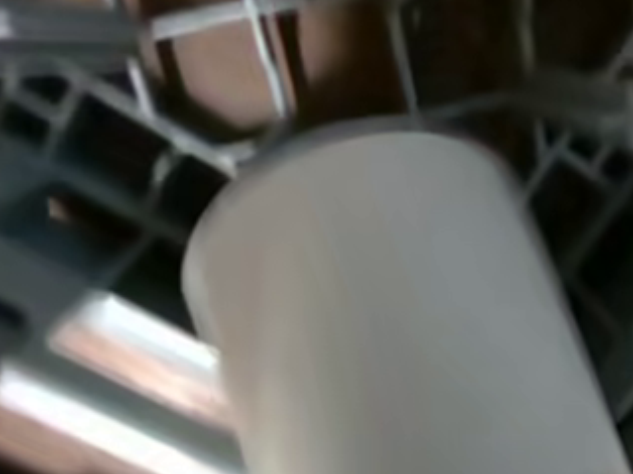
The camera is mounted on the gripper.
**Question:** What depth does the camera see the surface at (165, 135) at? A rough figure will do. Reply in plain English.
**Answer:** The depth is 21 cm.

**Question:** Could you estimate how far the surface at (30, 469) is from the camera? A rough figure will do. Reply in plain English.
**Answer:** Roughly 26 cm.

**Question:** How far away from the viewer does the surface at (431, 286) sit? A rough figure will do. Reply in plain English.
**Answer:** Looks like 11 cm.

**Question:** Compared to the surface at (495, 209), how much farther from the lens is the surface at (378, 112)? A rough figure will do. Reply in plain English.
**Answer:** Something like 9 cm.

**Question:** Is the surface at (155, 399) less than 8 cm away from where the picture was taken?
**Answer:** no

**Question:** What's the range from the camera to the surface at (405, 14)? A rough figure will do. Reply in plain English.
**Answer:** Approximately 20 cm.

